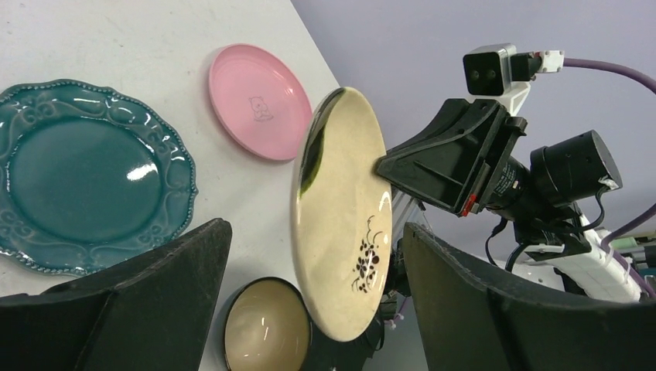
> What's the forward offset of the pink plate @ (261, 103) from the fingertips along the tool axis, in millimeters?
~375 millimeters
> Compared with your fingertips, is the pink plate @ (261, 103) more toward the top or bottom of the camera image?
top
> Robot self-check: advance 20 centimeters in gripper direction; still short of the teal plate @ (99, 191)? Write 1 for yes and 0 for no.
0
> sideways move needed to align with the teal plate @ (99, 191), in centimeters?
left 23.1 centimeters
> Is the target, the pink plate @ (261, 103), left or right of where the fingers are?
left
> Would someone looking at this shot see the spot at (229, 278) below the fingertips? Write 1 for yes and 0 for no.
1
